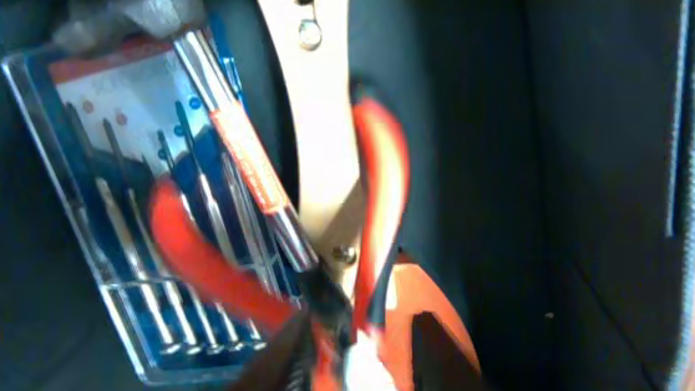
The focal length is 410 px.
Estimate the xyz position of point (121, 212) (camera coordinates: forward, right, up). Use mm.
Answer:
(157, -86, -6)

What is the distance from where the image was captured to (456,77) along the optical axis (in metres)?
0.13

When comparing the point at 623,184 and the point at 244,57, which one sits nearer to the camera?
the point at 623,184

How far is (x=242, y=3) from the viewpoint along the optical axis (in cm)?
12.6

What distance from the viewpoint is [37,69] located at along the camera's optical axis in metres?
0.14

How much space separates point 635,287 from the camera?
0.271 ft

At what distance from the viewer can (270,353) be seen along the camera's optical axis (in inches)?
2.81

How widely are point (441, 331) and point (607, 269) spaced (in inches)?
2.02

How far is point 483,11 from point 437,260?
0.09 meters

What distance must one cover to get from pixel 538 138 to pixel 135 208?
14.8cm

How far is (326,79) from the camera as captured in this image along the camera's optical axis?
123 mm

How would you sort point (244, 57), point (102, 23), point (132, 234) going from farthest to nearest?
point (132, 234), point (244, 57), point (102, 23)

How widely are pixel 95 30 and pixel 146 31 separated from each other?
0.046ft

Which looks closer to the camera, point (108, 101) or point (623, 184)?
point (623, 184)

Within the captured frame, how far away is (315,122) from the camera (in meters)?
0.13

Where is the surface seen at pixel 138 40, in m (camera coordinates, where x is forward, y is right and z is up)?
(0.126, -0.064, 0.048)

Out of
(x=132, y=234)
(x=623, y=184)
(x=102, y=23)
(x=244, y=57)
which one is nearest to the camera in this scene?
(x=623, y=184)

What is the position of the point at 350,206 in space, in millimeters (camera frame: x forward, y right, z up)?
(138, 1, -4)

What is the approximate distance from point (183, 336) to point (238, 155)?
0.09 m

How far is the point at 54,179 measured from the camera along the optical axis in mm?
156

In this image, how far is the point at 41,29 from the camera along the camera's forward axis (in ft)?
0.45

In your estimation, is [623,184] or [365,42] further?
[365,42]

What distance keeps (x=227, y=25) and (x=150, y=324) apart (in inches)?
4.71
